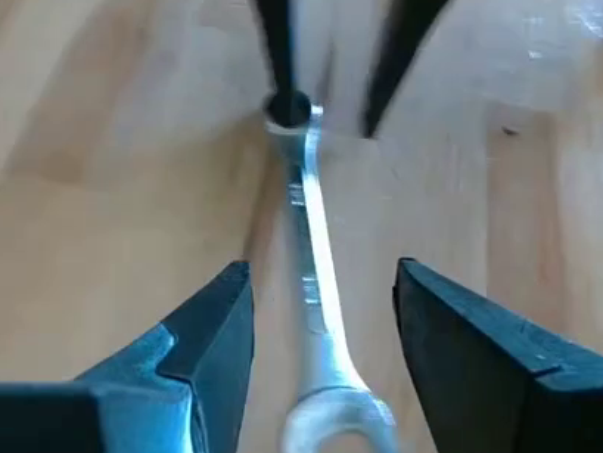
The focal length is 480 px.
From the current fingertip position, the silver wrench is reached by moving 1 cm right, 5 cm down and 2 cm forward.
